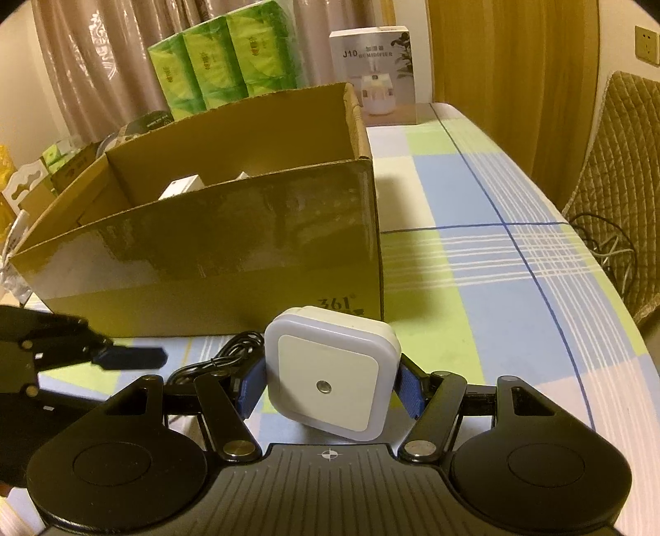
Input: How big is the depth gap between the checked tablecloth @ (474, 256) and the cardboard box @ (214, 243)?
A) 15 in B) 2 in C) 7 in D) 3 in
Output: D
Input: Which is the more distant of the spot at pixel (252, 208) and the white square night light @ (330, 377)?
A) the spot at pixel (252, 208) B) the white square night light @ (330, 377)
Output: A
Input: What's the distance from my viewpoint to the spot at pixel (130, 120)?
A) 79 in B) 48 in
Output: B
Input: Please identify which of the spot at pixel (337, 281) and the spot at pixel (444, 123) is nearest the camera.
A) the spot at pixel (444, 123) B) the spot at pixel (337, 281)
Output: B
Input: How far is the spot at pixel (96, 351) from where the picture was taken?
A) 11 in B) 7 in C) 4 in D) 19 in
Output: B
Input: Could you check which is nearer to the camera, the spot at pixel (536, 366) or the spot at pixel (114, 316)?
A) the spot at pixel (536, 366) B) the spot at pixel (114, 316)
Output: A
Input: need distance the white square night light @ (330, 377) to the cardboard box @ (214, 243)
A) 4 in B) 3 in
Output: A
